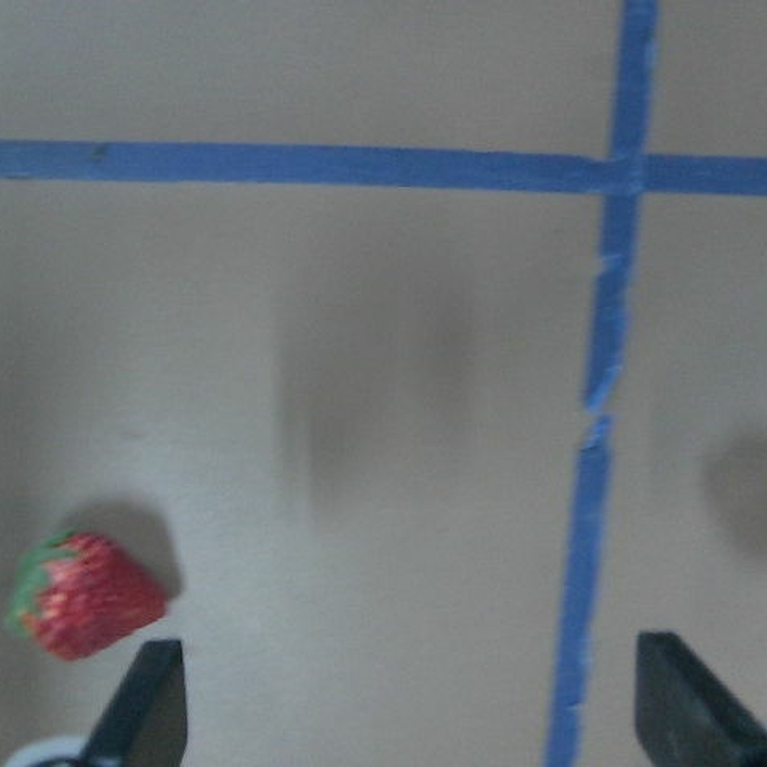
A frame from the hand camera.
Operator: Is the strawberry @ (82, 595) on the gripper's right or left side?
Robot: left
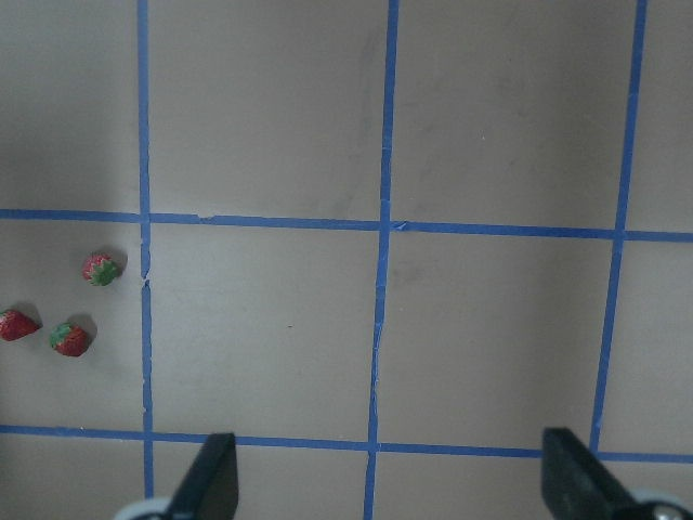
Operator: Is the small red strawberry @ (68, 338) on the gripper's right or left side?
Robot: left
